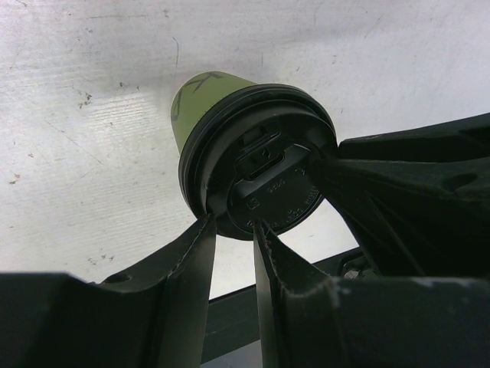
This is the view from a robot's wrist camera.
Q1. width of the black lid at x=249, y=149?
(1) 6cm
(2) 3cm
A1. (1)

